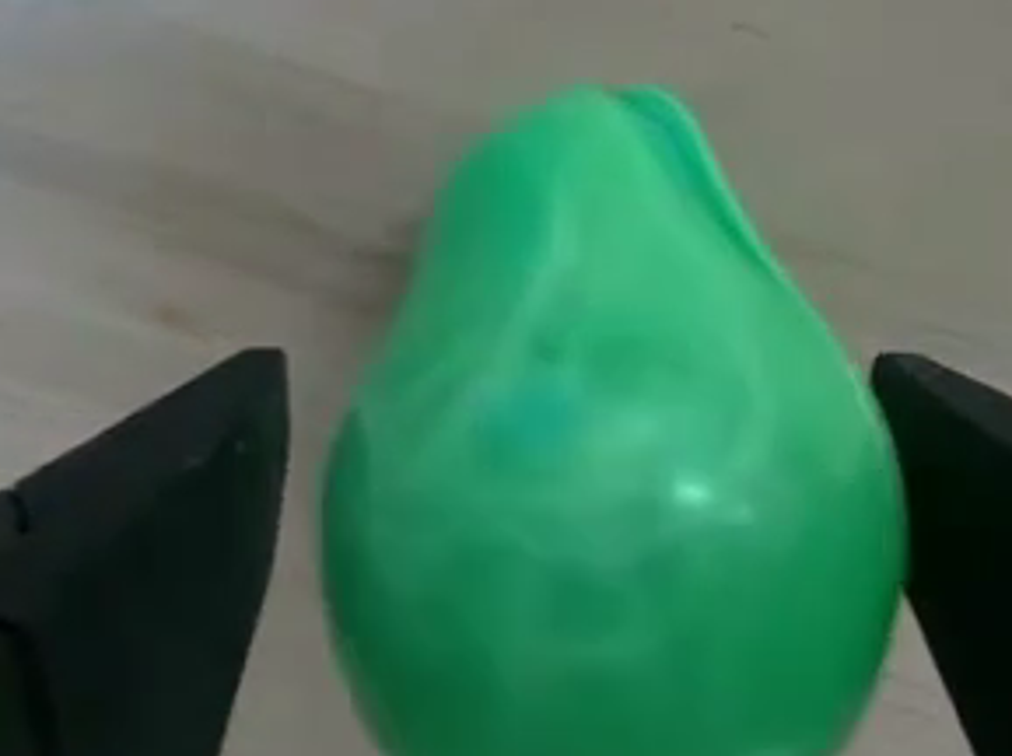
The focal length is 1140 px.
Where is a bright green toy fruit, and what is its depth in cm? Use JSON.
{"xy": [611, 530], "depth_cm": 7.7}
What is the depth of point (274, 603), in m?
0.14
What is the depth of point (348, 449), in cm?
8.9
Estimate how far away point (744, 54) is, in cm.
11.7
